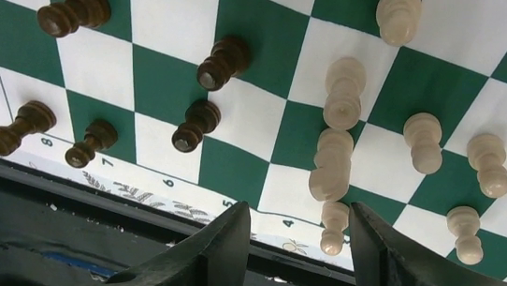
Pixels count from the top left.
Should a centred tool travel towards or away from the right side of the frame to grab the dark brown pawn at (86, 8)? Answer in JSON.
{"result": "away from"}
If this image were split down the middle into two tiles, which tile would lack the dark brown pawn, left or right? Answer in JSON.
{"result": "right"}
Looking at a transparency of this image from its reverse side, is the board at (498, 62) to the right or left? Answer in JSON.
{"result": "left"}
